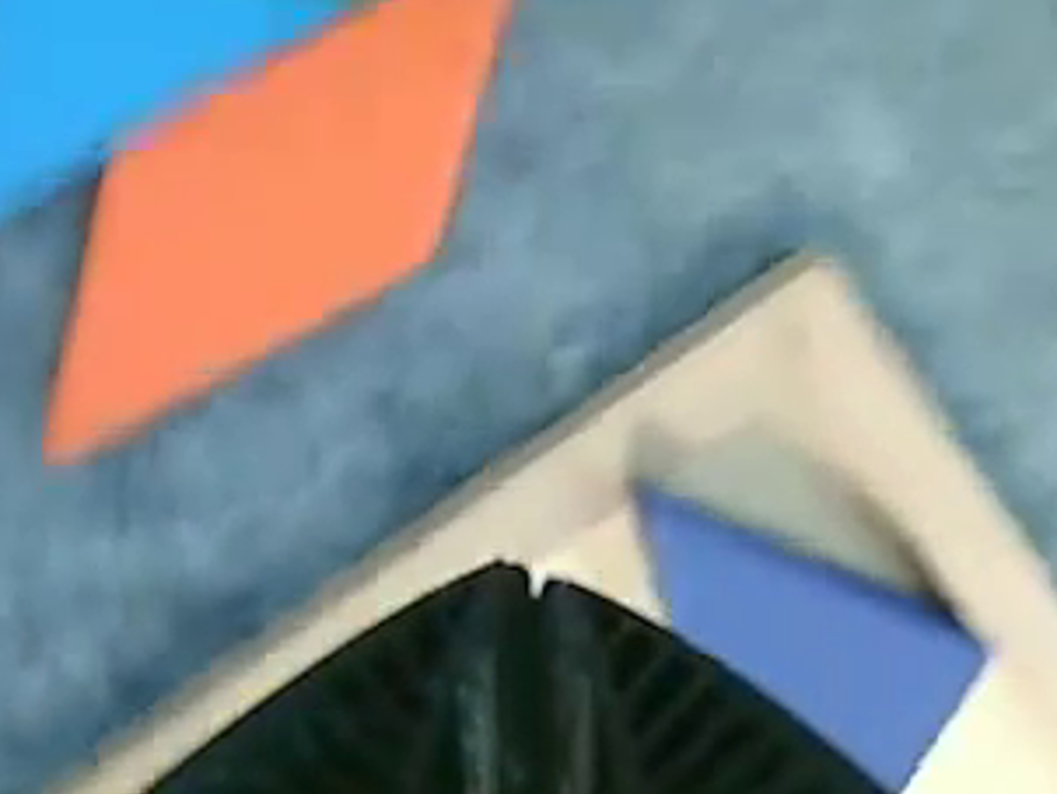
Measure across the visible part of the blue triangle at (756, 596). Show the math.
Physical span ≈ 4.4 cm
Edges: (641, 520), (944, 722)
Span in pixels = √((944 − 641)² + (722 − 520)²) = 364 px
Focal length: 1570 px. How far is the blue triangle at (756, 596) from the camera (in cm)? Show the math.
Depth = focal length × physical span ÷ span in pixels = 1570 × 4.4 ÷ 364 = 19.0 cm
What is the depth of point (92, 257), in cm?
16.6
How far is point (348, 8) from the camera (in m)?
0.161
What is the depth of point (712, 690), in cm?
11.0
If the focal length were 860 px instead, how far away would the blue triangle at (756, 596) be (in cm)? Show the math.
Depth = focal length × physical span ÷ span in pixels = 860 × 4.4 ÷ 364 = 10.4 cm
